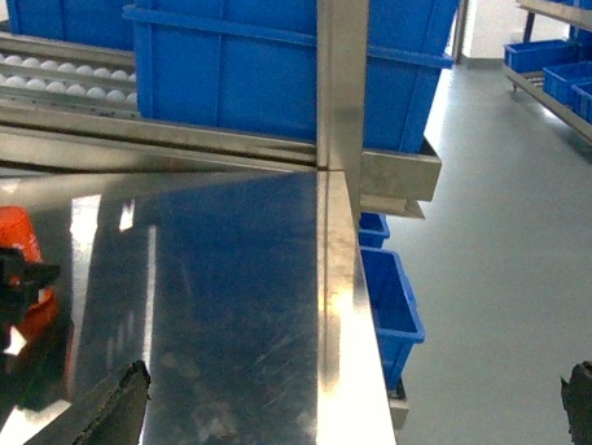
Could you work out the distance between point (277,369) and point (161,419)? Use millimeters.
94 mm

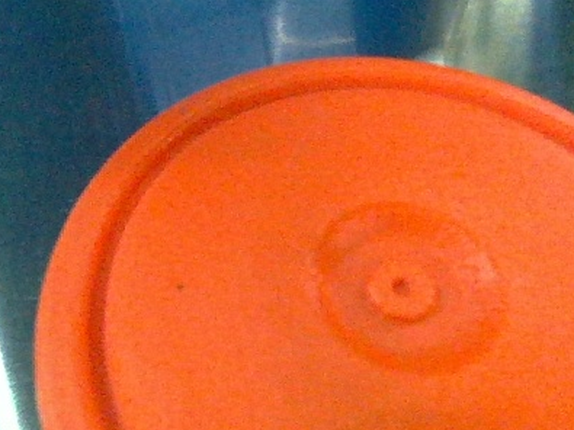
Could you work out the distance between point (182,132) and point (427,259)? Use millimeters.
32 mm

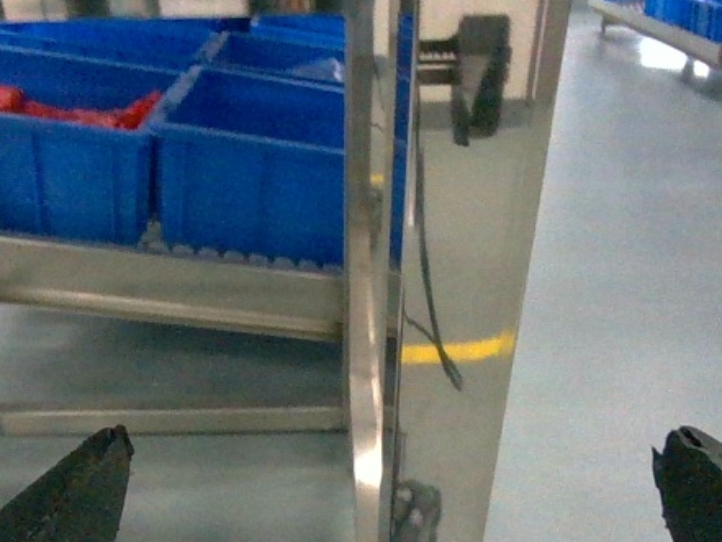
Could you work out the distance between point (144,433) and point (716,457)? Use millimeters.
997 mm

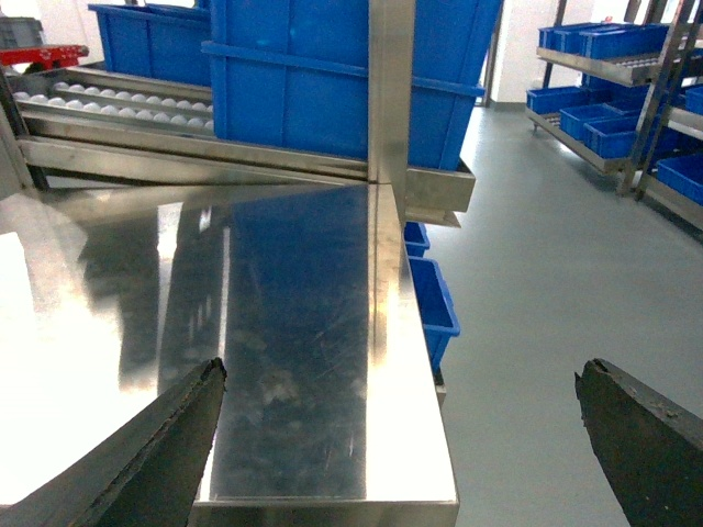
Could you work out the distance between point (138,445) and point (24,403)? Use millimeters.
342 mm

